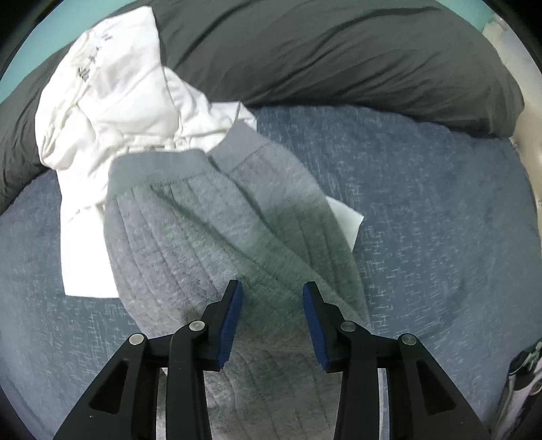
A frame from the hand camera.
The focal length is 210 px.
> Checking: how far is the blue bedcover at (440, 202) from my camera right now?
8.9 inches.
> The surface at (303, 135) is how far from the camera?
9.6 inches.
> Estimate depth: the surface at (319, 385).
4.6 inches.
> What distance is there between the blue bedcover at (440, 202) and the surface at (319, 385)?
11.1 inches.
